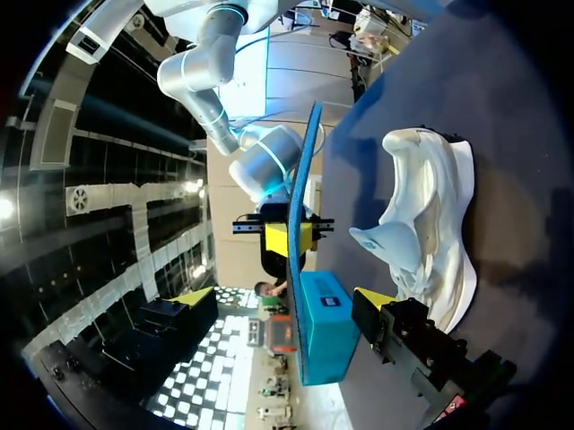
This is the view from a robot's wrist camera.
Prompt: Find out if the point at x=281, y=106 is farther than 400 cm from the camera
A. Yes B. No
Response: B

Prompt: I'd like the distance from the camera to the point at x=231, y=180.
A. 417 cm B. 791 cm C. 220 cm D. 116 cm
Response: C

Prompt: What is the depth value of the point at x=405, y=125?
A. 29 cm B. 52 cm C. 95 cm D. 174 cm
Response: A

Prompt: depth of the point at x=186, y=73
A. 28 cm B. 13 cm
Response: A

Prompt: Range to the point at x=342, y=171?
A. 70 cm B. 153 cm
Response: A

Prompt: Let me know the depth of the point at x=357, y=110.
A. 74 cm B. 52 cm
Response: B

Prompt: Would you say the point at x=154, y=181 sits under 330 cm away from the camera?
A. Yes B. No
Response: B

